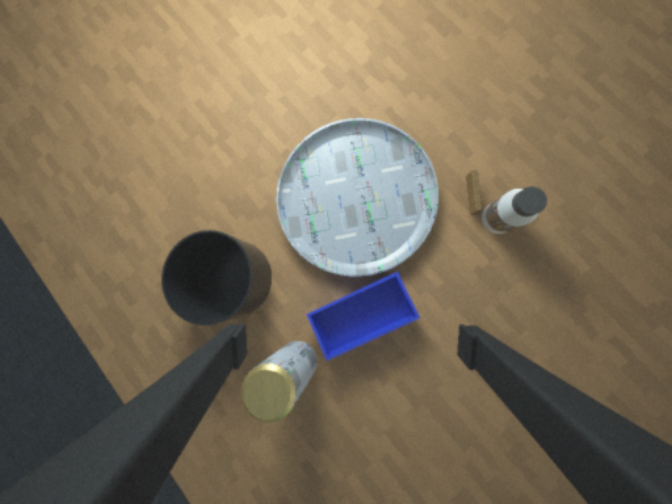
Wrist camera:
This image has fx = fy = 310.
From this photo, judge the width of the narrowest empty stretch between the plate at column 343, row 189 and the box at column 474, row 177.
4.2 centimeters.

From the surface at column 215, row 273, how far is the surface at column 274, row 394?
21.4 centimeters.

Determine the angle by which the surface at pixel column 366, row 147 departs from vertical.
90 deg.

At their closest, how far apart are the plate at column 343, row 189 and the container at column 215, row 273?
4.2 centimeters.

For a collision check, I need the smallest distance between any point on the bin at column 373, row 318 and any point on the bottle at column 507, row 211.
13.4 centimeters.

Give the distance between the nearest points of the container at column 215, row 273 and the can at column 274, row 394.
6.3 centimeters.

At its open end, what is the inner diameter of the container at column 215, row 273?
10.6 centimeters.

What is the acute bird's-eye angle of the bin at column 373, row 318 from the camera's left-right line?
25 deg.

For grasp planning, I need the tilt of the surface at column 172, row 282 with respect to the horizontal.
89 deg.

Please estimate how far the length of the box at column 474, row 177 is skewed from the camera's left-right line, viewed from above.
86 deg.

